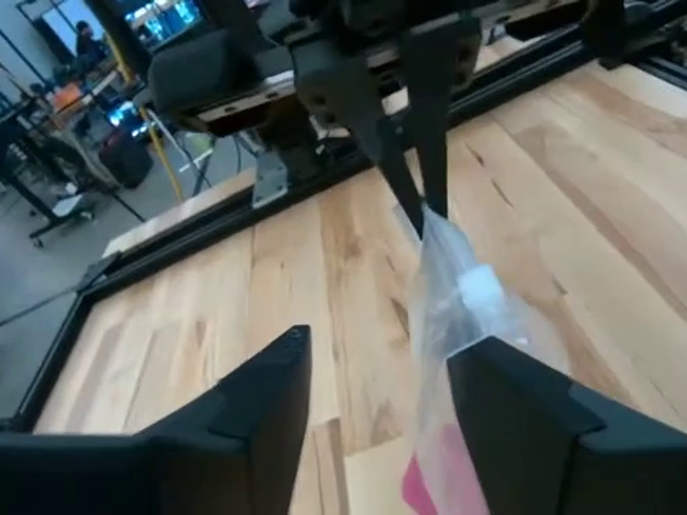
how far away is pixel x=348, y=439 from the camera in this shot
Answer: 31.5 cm
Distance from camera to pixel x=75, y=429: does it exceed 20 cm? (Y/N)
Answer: Y
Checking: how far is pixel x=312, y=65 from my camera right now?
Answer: 18.1 cm
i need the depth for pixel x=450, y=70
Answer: 17.8 cm
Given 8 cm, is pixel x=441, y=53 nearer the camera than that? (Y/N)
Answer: N
